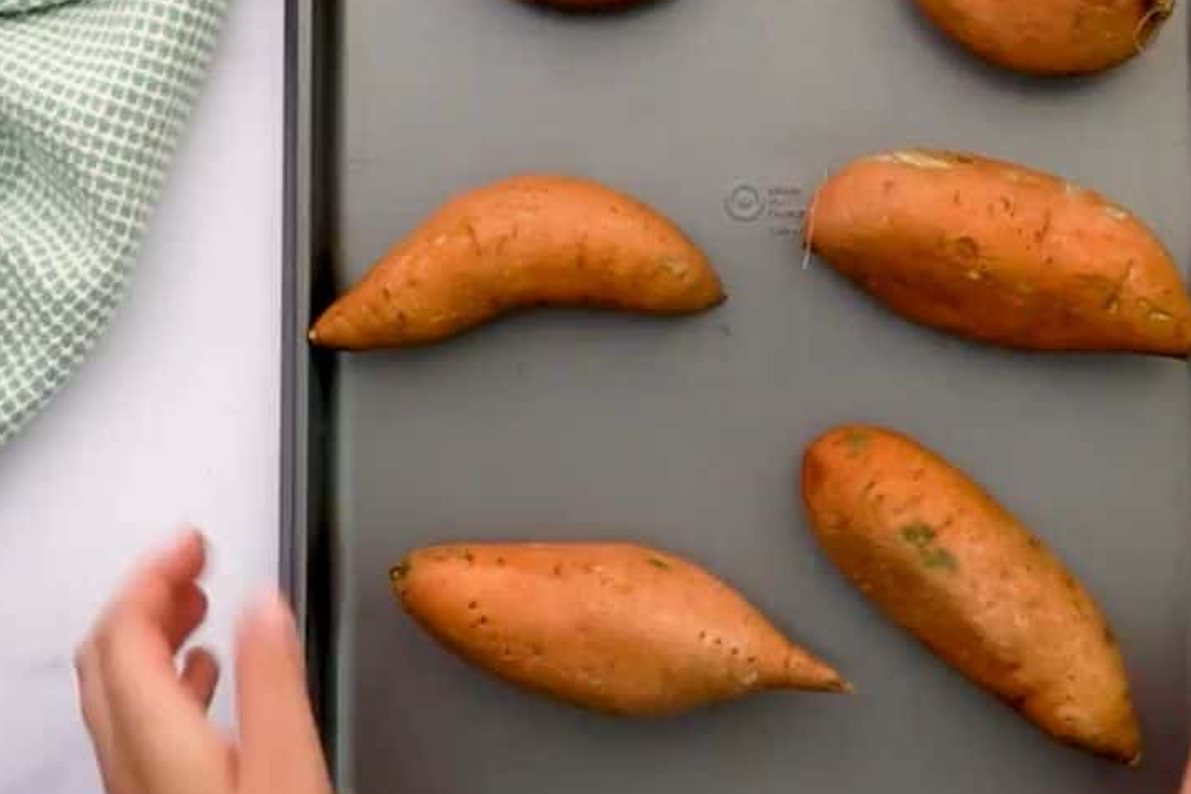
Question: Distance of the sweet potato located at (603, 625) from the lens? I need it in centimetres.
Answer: Somewhere near 87.1 cm.

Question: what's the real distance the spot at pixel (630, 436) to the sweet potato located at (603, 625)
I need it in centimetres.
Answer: They're about 6.7 cm apart.

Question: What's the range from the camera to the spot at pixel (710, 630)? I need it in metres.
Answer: It's roughly 0.872 m from the lens.

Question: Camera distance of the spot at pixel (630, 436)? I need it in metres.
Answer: It's about 0.908 m away.

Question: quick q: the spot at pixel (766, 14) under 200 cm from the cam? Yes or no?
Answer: Yes

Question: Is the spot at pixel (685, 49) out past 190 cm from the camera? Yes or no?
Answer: No

